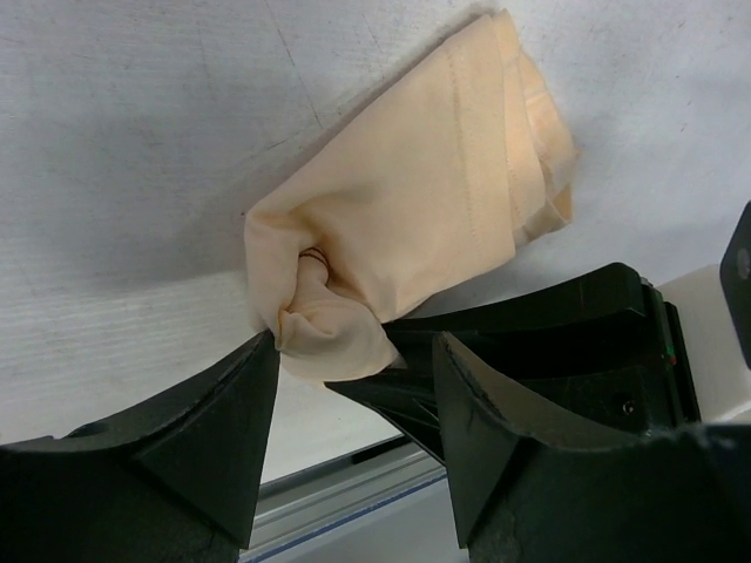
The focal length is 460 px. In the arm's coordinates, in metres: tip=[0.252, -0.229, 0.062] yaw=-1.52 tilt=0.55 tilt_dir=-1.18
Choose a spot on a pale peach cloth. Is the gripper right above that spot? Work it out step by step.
Pale peach cloth: pixel (452, 170)
Where the gripper would land: (326, 297)
Gap right in the picture ≈ 0.061 m
Gap up in the picture ≈ 0.030 m
Picture right, in the arm's axes = (cos(yaw), sin(yaw)) = (cos(-1.52), sin(-1.52)) = (0.051, -0.999)
Picture up, in the arm's axes = (-sin(yaw), cos(yaw)) = (0.999, 0.051)
Move = gap right × picture right + gap up × picture up = 0.061 × (0.051, -0.999) + 0.030 × (0.999, 0.051) = (0.033, -0.059) m
Target = tip + move = (0.252, -0.229) + (0.033, -0.059) = (0.285, -0.288) m
Length of the move = √(0.033² + (-0.059)²) = 0.068 m
Lined up (within 0.02 m)? 0.068 ≥ 0.02, so no
